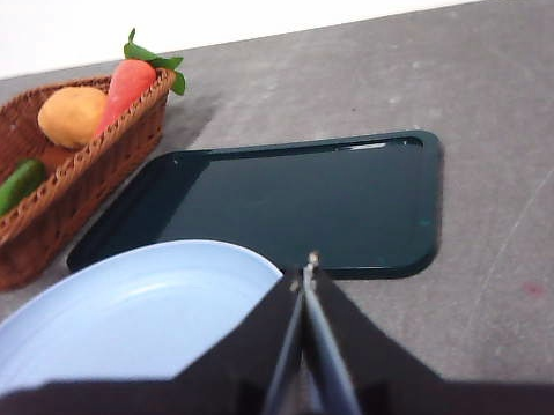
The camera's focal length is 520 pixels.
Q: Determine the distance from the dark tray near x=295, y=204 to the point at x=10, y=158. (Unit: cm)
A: 32.9 centimeters
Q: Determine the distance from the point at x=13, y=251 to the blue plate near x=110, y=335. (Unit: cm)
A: 9.5 centimeters
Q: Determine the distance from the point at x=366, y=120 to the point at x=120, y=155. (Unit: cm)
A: 22.1 centimeters
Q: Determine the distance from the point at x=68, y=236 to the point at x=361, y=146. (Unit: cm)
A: 24.5 centimeters
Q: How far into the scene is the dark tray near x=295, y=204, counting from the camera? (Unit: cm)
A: Somewhere near 38.6 centimeters.
